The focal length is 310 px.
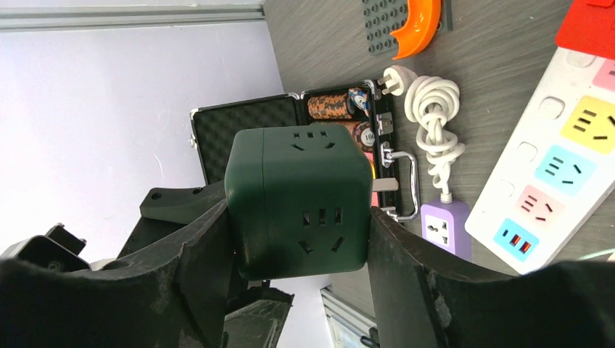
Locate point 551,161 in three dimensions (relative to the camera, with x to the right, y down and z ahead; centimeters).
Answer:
(20.1, -1.1, 25.8)

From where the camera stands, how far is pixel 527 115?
0.868 ft

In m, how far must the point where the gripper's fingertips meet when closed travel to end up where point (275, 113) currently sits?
0.48

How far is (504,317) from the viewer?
49mm

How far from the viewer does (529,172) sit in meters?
0.28

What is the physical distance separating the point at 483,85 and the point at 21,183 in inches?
29.54

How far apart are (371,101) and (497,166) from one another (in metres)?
0.18

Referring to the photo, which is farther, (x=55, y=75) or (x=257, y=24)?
(x=257, y=24)

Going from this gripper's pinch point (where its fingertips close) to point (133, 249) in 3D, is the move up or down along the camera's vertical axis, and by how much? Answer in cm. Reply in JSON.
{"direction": "down", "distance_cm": 3.2}

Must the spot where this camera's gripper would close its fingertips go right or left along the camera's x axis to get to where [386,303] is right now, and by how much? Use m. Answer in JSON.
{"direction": "right", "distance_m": 0.030}

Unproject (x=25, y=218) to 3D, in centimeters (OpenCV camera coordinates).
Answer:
(-51.7, 8.0, 56.6)

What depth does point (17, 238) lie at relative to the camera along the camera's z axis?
56.0cm

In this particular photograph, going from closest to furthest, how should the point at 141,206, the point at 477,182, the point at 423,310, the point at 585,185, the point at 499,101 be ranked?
the point at 423,310
the point at 141,206
the point at 585,185
the point at 499,101
the point at 477,182

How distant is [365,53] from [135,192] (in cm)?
52.9

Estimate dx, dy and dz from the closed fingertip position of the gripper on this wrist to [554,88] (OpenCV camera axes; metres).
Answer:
(0.195, -0.084, 0.093)

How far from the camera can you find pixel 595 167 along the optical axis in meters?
0.23

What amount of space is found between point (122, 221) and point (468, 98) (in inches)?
25.76

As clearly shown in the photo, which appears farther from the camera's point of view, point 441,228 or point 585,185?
point 441,228

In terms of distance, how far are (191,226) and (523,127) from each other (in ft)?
0.93

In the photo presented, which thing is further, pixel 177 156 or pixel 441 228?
pixel 177 156

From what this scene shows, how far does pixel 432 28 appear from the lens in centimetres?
33.0

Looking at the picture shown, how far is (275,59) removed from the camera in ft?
2.59

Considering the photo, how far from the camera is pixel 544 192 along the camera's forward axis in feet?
0.88

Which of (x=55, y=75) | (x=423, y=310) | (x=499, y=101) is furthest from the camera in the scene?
(x=55, y=75)

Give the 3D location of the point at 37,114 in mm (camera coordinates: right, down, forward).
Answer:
(-503, -111, 574)

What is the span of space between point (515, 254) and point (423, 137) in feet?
0.50

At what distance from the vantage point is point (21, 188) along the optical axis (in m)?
0.56
